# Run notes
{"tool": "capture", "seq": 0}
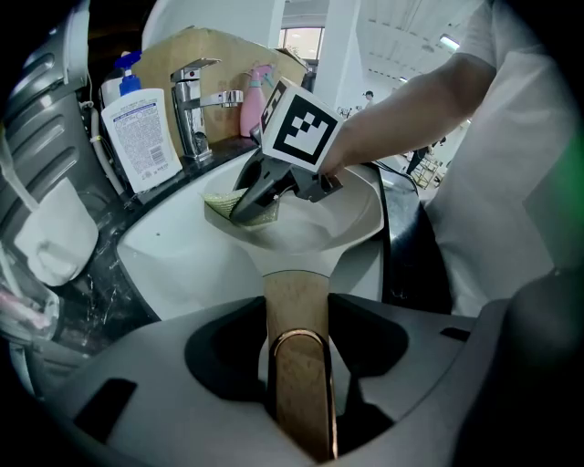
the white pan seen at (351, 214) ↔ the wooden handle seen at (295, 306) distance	22.0 cm
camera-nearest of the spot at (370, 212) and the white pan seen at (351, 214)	the spot at (370, 212)
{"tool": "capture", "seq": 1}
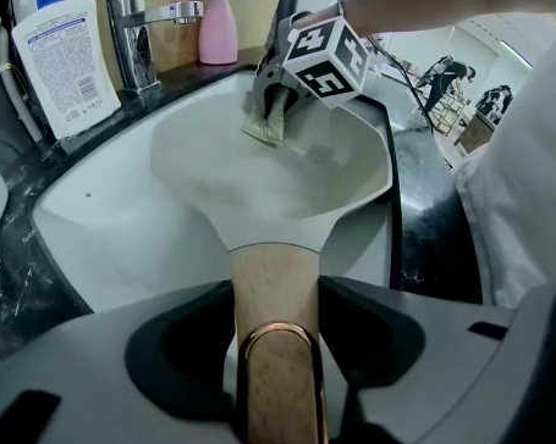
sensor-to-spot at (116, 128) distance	15.3 cm
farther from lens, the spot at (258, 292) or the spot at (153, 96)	the spot at (153, 96)
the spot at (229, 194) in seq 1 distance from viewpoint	24.9 cm
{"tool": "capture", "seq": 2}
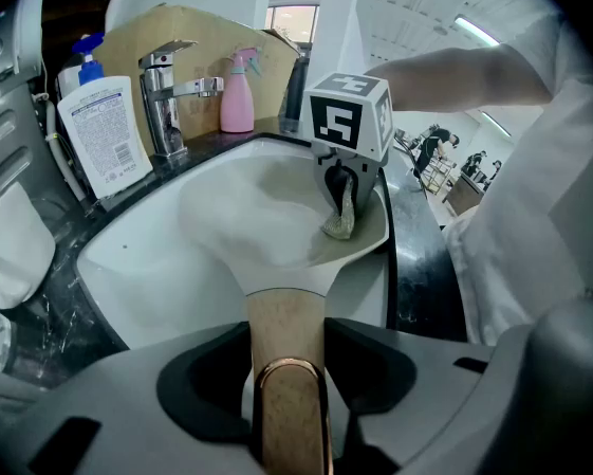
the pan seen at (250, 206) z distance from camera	30.4 cm
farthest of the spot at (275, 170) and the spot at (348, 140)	the spot at (275, 170)
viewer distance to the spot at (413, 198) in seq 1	15.0 cm
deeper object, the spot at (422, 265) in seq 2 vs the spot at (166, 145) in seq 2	the spot at (166, 145) in seq 2
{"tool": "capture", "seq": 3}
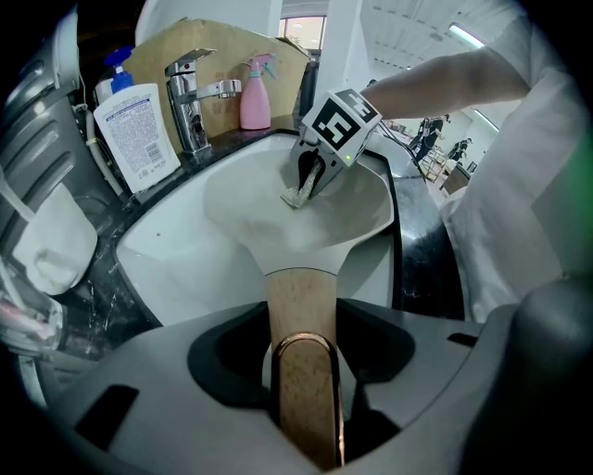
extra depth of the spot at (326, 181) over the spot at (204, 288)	10.2 cm
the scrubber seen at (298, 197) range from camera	28.1 cm
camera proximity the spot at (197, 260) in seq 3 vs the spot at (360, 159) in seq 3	the spot at (197, 260) in seq 3
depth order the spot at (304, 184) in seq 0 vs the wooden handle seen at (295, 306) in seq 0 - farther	the spot at (304, 184) in seq 0
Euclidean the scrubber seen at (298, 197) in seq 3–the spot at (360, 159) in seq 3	17.4 cm
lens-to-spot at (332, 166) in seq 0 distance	17.2 cm
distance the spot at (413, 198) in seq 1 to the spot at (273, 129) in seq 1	24.8 cm
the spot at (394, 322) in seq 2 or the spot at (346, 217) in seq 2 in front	the spot at (394, 322) in seq 2
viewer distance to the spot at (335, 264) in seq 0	12.0 cm
